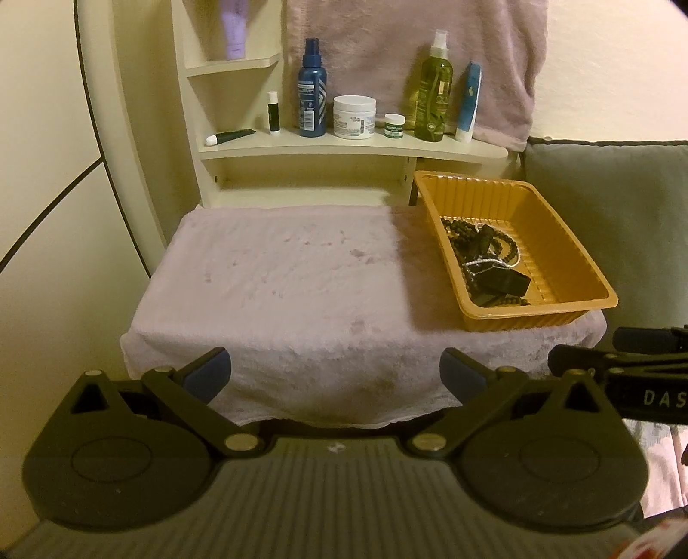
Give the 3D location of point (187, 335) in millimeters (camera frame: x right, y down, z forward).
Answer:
(-158, 64, 307)

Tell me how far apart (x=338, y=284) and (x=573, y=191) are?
0.390 m

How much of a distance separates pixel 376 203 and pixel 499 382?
447 millimetres

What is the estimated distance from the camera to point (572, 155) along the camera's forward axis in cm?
38.9

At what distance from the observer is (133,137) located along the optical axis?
45.0 cm

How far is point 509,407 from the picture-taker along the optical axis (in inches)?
2.81

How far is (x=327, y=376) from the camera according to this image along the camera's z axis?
330 millimetres

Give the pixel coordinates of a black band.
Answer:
(485, 242)

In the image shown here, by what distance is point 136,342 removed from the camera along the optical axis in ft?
1.019

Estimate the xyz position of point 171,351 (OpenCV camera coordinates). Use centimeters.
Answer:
(-18.4, 8.5, 31.2)

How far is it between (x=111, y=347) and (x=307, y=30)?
2.151 feet

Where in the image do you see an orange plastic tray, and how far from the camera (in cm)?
(555,215), 37.8 cm

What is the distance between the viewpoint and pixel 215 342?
0.307 meters

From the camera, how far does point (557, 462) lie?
0.044 m

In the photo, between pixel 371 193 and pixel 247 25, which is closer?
pixel 247 25

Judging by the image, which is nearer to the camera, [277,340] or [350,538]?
[350,538]

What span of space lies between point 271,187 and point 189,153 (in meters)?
0.181

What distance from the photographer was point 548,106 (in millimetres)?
468

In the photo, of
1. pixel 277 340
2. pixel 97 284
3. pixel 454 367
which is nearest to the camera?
pixel 454 367

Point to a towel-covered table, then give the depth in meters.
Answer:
(280, 280), 0.365 meters
